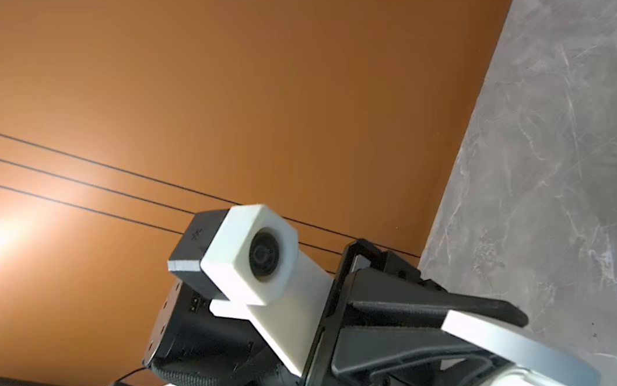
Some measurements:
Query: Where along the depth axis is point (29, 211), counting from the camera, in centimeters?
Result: around 66.9 cm
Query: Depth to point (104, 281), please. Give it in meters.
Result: around 0.701 m
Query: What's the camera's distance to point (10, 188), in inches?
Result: around 26.0 in
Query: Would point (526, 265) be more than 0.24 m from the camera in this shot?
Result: yes
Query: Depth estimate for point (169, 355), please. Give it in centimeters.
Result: around 23.6 cm
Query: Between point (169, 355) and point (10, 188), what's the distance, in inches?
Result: around 22.5 in
